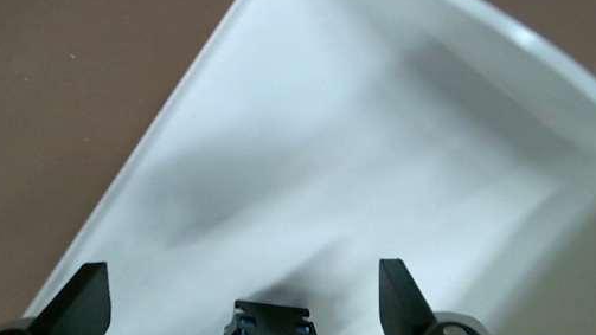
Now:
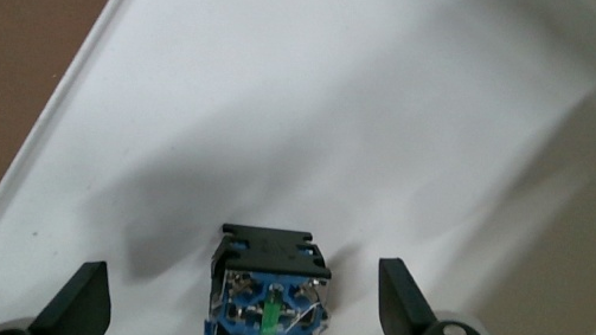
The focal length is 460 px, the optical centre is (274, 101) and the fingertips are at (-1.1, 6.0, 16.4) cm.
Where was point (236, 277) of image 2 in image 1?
out of view
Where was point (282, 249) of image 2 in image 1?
[283, 327]
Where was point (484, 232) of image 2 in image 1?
[475, 294]
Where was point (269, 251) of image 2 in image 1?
[272, 330]
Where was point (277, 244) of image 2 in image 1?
[279, 322]
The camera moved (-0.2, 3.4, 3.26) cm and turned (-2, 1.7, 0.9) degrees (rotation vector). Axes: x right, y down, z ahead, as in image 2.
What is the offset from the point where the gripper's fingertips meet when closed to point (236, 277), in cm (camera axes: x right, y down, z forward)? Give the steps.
Match in image 1: out of view, so can't triangulate
Depth ≈ 13.7 cm
Right of the camera = (x − centre x) × depth / focal length = (236 − 274) × 13.7 / 460 = -1.1 cm
Down from the camera = (y − centre y) × depth / focal length = (277 − 101) × 13.7 / 460 = 5.2 cm
Offset = (right, down, depth) − fingertips = (-1.1, 5.2, 13.7) − (-1.1, 6.0, 16.4) = (0.0, -0.8, -2.7) cm
Between the fingers? maybe
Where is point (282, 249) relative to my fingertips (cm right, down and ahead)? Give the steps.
Match in image 1: (283, 327)
Lens distortion: small
Without the rotation = (283, 327) rotated by (2, -1.7, -0.9) degrees = (273, 307)
Shift in y = 307 − 249 = 58 px
Pixels from centre = 307 − 101 = 206 px
Depth = (focal length × move down − pixels from centre × move ahead) / shift = (460 × 3.4 − 206 × 3.26) / 58 = (1564 − 671.56) / 58 = 892.44 / 58 = 15.4 cm
Right of the camera = (x − centre x) × depth / focal length = (282 − 274) × 15.4 / 460 = 0.3 cm
Down from the camera = (y − centre y) × depth / focal length = (249 − 101) × 15.4 / 460 = 5.0 cm
Offset = (right, down, depth) − fingertips = (0.3, 5.0, 15.4) − (-1.1, 6.0, 16.4) = (1.4, -1.0, -1.0) cm
Between the fingers? maybe
